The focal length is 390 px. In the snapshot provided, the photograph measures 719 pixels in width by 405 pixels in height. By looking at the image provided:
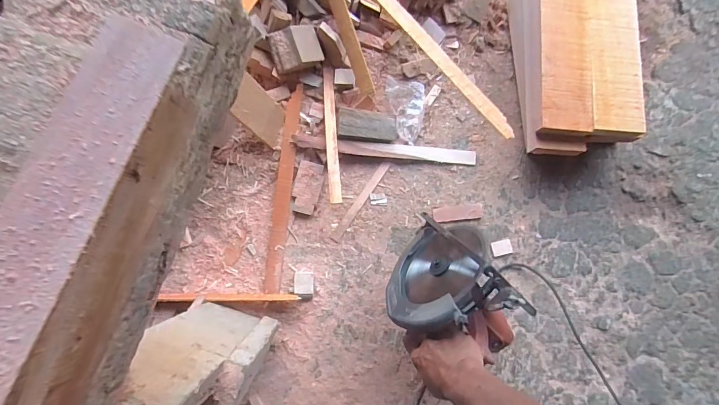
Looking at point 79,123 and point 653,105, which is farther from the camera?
point 653,105

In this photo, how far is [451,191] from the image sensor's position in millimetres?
879

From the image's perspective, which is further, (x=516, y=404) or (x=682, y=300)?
(x=682, y=300)

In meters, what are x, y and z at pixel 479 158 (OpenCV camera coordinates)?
(0.276, -0.102, 0.892)

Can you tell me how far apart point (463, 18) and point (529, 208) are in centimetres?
46.8

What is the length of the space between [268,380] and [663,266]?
89.5 cm

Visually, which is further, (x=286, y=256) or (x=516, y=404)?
(x=286, y=256)

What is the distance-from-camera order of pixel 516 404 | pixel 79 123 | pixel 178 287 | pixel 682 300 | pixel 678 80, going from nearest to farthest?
pixel 79 123, pixel 516 404, pixel 178 287, pixel 682 300, pixel 678 80

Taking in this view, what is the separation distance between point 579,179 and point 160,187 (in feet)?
3.075

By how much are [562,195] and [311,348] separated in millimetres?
655

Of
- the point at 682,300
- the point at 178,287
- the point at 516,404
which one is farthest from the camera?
the point at 682,300

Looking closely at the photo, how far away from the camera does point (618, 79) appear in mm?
790

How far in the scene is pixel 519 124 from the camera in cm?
91.0

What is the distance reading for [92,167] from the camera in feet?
0.453

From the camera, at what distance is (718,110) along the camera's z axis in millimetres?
927

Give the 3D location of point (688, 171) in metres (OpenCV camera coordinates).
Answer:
(0.770, -0.073, 0.907)

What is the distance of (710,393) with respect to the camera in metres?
0.829

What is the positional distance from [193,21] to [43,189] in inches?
4.59

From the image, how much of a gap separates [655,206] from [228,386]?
973 millimetres

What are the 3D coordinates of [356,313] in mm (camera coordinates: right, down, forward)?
(-7, 237, 824)

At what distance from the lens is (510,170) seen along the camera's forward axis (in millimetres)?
890

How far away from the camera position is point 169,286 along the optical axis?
77.3 centimetres

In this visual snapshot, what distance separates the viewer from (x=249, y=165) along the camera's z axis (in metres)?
0.837
